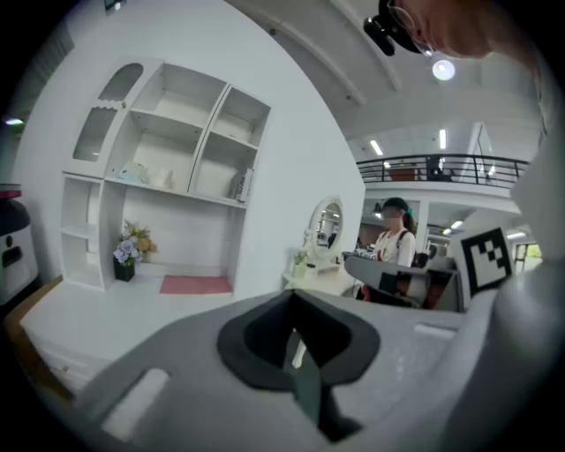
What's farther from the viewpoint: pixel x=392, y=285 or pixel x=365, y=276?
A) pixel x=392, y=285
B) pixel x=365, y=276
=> B
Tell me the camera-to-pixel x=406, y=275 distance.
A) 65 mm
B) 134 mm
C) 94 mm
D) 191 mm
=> C
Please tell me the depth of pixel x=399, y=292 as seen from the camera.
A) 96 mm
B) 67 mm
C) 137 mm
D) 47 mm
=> A
